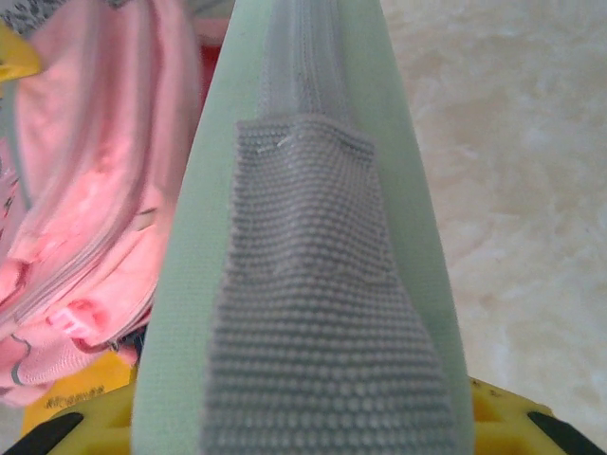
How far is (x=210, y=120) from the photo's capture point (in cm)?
8.2

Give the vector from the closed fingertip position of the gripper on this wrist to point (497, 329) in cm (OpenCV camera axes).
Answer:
(13.9, 3.5, 17.3)

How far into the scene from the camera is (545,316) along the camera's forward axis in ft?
0.842

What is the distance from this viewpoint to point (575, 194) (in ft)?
0.893

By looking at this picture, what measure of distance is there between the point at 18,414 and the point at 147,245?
321 mm

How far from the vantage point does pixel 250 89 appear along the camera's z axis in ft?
0.275

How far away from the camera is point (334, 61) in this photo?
0.086 meters

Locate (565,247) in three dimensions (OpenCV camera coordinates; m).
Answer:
(0.188, 0.012, 0.265)

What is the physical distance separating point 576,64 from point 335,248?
13.81 inches

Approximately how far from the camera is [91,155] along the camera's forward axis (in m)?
0.257

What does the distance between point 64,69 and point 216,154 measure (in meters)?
0.258

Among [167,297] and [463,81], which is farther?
[463,81]

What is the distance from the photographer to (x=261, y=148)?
71mm

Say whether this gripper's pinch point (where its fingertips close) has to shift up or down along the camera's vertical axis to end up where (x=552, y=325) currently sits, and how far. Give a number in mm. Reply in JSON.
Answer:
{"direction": "down", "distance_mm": 29}

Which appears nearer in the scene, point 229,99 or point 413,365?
point 413,365

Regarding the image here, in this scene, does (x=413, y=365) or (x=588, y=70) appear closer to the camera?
(x=413, y=365)

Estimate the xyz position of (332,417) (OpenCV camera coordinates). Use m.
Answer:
(0.004, 0.026, 0.051)

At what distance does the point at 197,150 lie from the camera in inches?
3.10

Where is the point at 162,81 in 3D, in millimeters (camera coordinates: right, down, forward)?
(-108, -114, 283)

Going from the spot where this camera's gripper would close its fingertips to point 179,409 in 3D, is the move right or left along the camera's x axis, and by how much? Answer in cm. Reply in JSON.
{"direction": "left", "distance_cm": 2.0}

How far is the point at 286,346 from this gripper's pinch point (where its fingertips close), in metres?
0.043

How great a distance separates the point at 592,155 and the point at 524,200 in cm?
5.7

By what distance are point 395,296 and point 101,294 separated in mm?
304

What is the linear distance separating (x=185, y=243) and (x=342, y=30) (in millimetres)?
67

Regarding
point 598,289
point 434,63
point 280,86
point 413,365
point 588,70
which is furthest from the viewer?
point 434,63

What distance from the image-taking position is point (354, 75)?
8.8 cm

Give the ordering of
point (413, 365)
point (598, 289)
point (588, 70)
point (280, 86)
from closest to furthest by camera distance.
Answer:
point (413, 365), point (280, 86), point (598, 289), point (588, 70)
